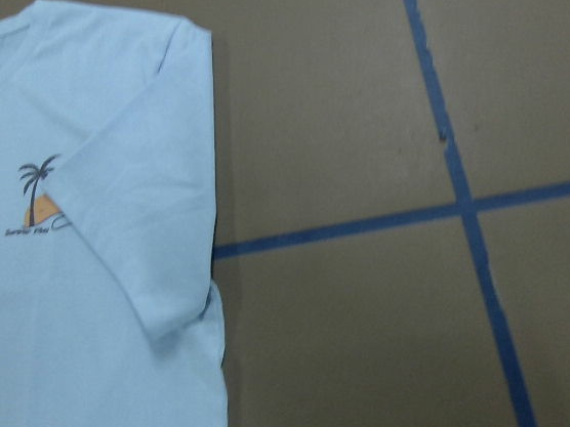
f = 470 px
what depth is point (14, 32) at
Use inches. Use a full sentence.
The distance between the lens and point (14, 32) is 18.3 inches.

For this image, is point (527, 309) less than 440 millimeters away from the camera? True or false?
true

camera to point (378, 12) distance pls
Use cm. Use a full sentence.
The camera sees point (378, 12) at a depth of 38.0 centimeters.

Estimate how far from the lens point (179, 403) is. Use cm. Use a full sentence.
Relative to the camera, point (179, 403) sits at a depth of 30.9 centimeters.

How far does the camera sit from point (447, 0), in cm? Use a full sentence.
The camera is separated from point (447, 0) by 37.0 centimeters.

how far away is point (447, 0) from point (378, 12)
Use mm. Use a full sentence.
Between point (378, 12) and point (447, 0), the distance is 53 millimeters.

